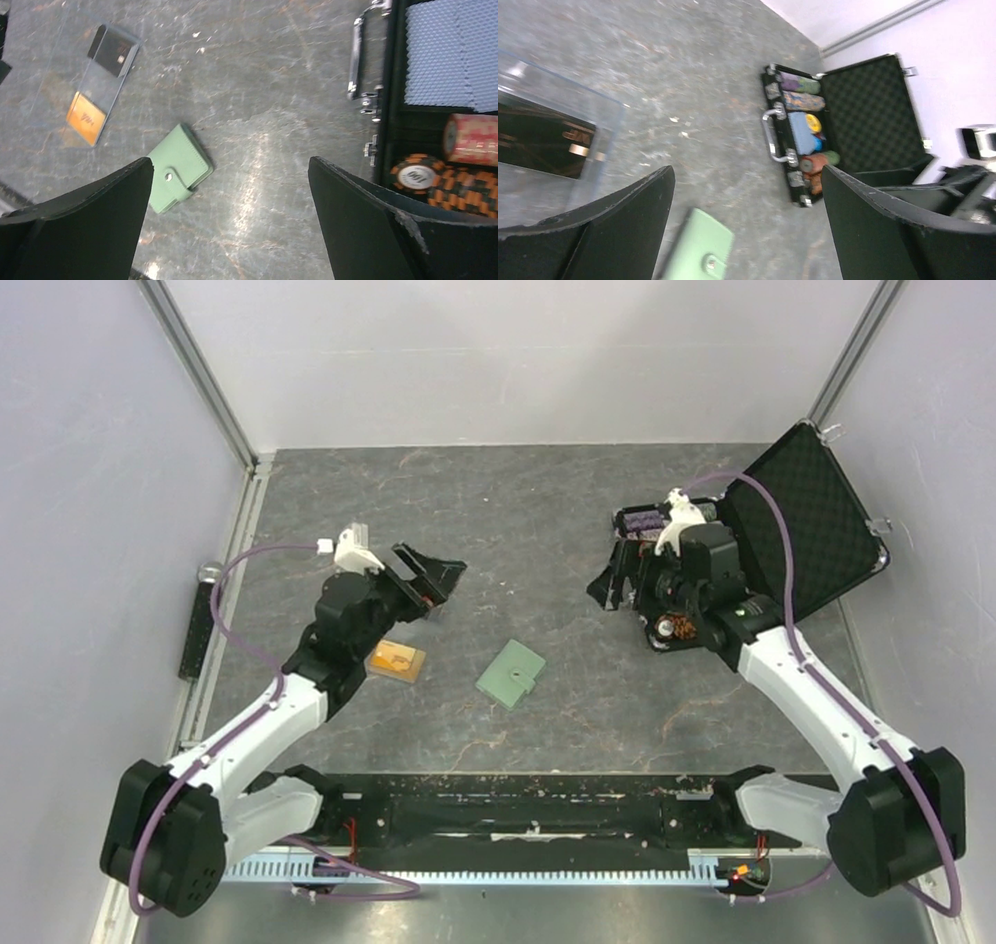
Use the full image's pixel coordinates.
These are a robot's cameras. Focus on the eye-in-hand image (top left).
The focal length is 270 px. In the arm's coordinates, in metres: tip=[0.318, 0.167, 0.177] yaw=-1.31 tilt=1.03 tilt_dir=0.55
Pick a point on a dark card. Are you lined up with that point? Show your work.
Dark card: at (115, 47)
Going straight down, the gripper lands at: (297, 157)
Offset right in the image ~ -0.287 m
Offset up in the image ~ 0.174 m
Image right, in the arm's axes = (cos(yaw), sin(yaw)) = (cos(-1.31), sin(-1.31)) = (0.258, -0.966)
Image up, in the arm's axes = (-sin(yaw), cos(yaw)) = (0.966, 0.258)
Move = offset right * image right + offset up * image up = -0.287 * (0.258, -0.966) + 0.174 * (0.966, 0.258) = (0.094, 0.322) m
New position = tip + move = (0.318, 0.167) + (0.094, 0.322) = (0.412, 0.489) m
Length of the move = sqrt(0.094**2 + 0.322**2) = 0.335 m
Lined up (within 0.02 m)? 0.335 >= 0.02, so no
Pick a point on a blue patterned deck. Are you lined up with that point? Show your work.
Blue patterned deck: at (450, 49)
Going straight down, the gripper lands at: (297, 157)
Offset right in the image ~ 0.135 m
Offset up in the image ~ 0.089 m
Image right, in the arm's axes = (cos(yaw), sin(yaw)) = (cos(-1.31), sin(-1.31)) = (0.258, -0.966)
Image up, in the arm's axes = (-sin(yaw), cos(yaw)) = (0.966, 0.258)
Move = offset right * image right + offset up * image up = 0.135 * (0.258, -0.966) + 0.089 * (0.966, 0.258) = (0.121, -0.107) m
New position = tip + move = (0.318, 0.167) + (0.121, -0.107) = (0.439, 0.060) m
Length of the move = sqrt(0.121**2 + (-0.107)**2) = 0.162 m
Lined up (within 0.02 m)? 0.162 >= 0.02, so no
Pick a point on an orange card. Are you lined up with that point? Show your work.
Orange card: at (87, 117)
Going straight down, the gripper lands at: (297, 157)
Offset right in the image ~ -0.354 m
Offset up in the image ~ 0.066 m
Image right, in the arm's axes = (cos(yaw), sin(yaw)) = (cos(-1.31), sin(-1.31)) = (0.258, -0.966)
Image up, in the arm's axes = (-sin(yaw), cos(yaw)) = (0.966, 0.258)
Move = offset right * image right + offset up * image up = -0.354 * (0.258, -0.966) + 0.066 * (0.966, 0.258) = (-0.028, 0.359) m
New position = tip + move = (0.318, 0.167) + (-0.028, 0.359) = (0.290, 0.526) m
Length of the move = sqrt((-0.028)**2 + 0.359**2) = 0.360 m
Lined up (within 0.02 m)? 0.360 >= 0.02, so no
